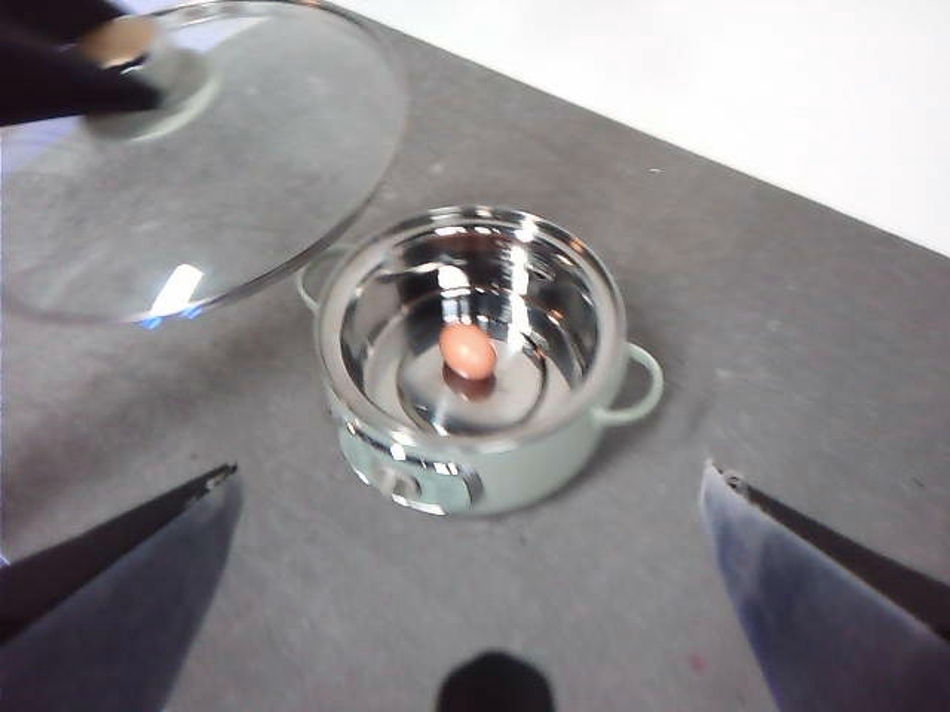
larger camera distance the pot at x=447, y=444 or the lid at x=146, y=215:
The lid.
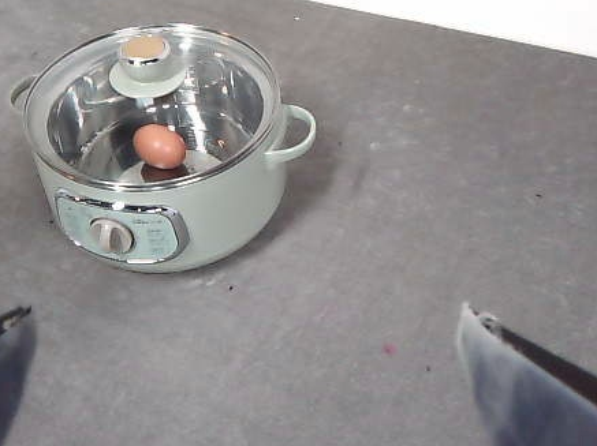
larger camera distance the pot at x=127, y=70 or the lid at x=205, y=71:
The lid.
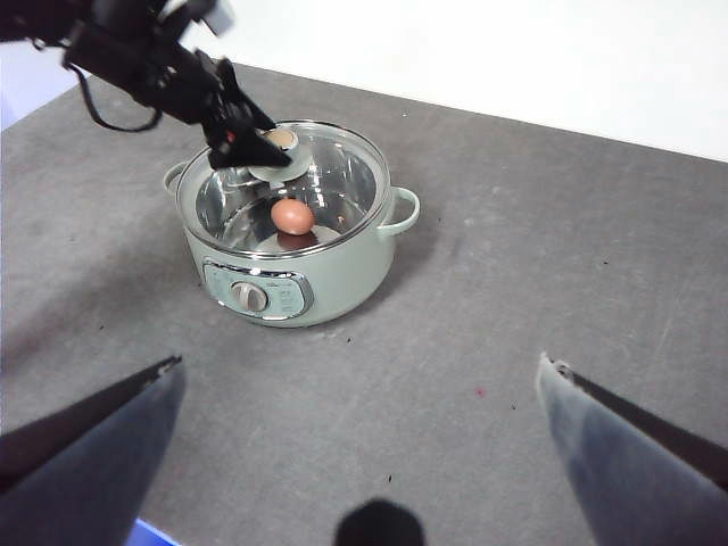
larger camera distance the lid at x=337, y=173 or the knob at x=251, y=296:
The lid.
